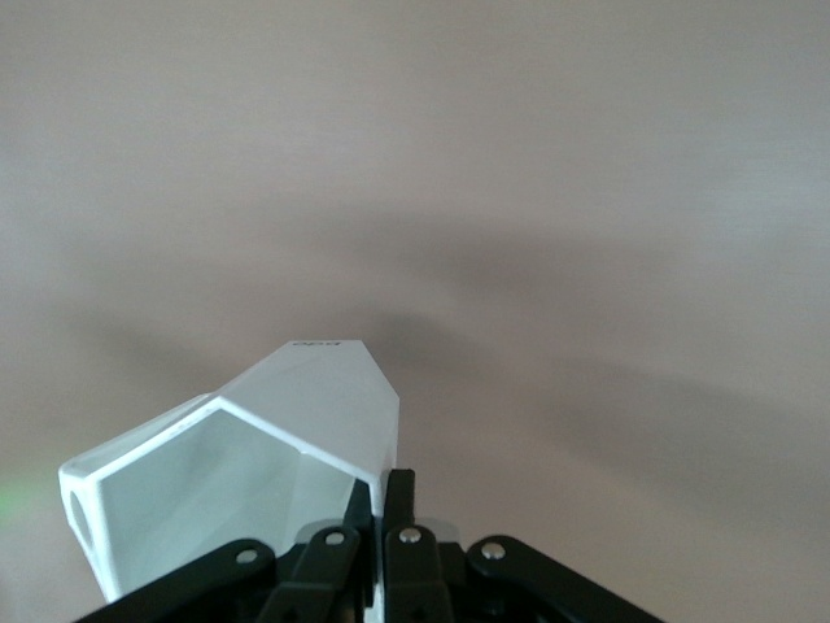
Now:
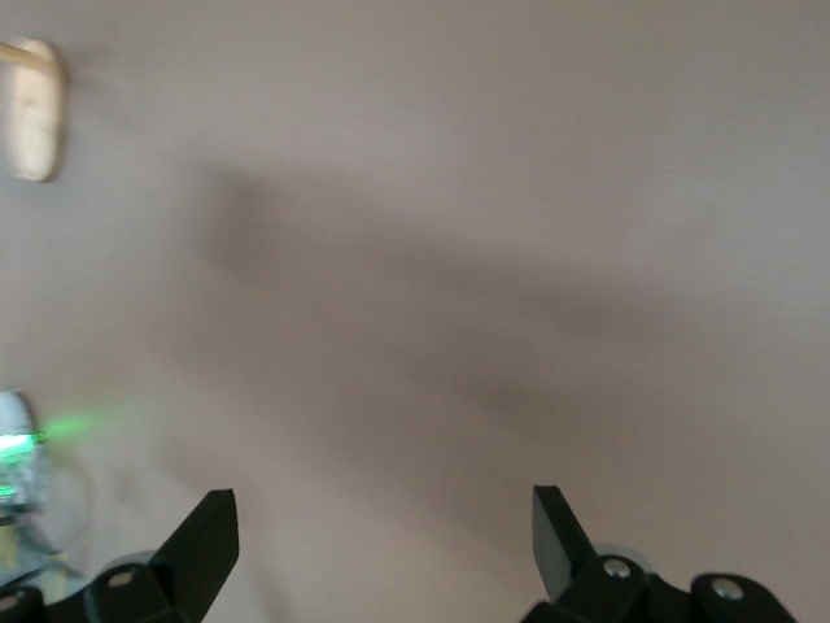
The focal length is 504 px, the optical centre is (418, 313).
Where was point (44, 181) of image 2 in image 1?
out of view
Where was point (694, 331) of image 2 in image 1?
[775, 391]
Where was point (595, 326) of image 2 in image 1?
[636, 389]
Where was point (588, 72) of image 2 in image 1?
[601, 46]
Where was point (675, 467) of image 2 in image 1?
[758, 566]
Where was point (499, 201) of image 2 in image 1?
[490, 230]
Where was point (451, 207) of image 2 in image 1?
[424, 239]
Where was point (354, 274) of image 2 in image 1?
[301, 332]
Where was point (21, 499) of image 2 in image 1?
out of view
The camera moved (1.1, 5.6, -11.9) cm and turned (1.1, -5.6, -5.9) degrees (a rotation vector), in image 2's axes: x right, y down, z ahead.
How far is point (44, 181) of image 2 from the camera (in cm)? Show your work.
In image 1: out of view, so can't triangulate
Estimated depth ≈ 84.0 cm
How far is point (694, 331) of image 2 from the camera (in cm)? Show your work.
In image 1: (775, 391)
Lens distortion: small
Without the rotation = (775, 391) rotated by (-1.1, 5.6, 5.9) degrees = (845, 450)
Parallax in x = 845 - 694 = 151 px
Pixels from centre = 845 - 418 = 427 px
Depth = (focal length · move right - pixels from centre · move ahead) / parallax = (504 · 1.1 - 427 · (-11.9)) / 151 = (554.4 - (-5081.3)) / 151 = 5635.7 / 151 = 37.3 cm
